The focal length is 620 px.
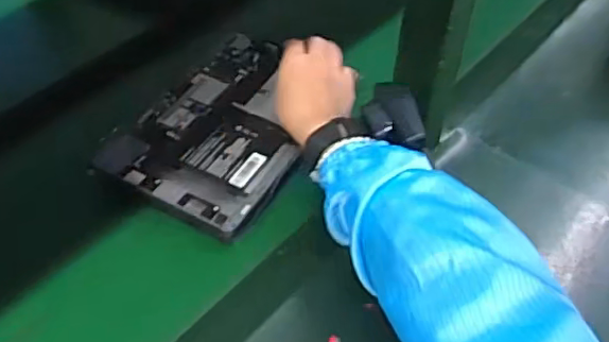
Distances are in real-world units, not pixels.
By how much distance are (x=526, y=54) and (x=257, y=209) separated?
40.7cm

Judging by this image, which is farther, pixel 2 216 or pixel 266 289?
pixel 2 216

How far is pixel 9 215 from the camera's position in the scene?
2.321ft

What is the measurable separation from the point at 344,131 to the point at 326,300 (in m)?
0.139

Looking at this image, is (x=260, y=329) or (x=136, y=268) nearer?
(x=260, y=329)

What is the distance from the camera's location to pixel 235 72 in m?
0.670

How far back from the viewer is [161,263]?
55.1 cm

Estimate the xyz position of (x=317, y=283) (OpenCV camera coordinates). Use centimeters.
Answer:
(1.1, 9.4, 51.7)

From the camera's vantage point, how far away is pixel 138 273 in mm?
543

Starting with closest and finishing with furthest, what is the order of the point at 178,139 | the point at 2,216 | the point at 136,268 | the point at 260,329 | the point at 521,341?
the point at 521,341 < the point at 260,329 < the point at 136,268 < the point at 178,139 < the point at 2,216

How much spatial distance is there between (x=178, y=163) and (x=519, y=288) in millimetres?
341

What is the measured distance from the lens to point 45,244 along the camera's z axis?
28.83 inches

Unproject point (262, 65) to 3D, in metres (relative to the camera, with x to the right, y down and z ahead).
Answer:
(-0.046, -0.115, 0.672)

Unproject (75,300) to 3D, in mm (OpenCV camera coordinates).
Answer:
(-190, 107, 514)

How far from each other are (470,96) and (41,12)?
669mm

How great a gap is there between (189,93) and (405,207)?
12.63 inches

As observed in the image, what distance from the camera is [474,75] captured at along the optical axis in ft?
2.359

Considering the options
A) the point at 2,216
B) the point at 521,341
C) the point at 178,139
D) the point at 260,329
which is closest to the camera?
the point at 521,341

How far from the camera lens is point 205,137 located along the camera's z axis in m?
0.605

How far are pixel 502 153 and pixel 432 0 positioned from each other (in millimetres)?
227

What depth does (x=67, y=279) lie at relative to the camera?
1.713 feet

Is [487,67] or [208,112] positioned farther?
[487,67]

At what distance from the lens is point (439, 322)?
337mm
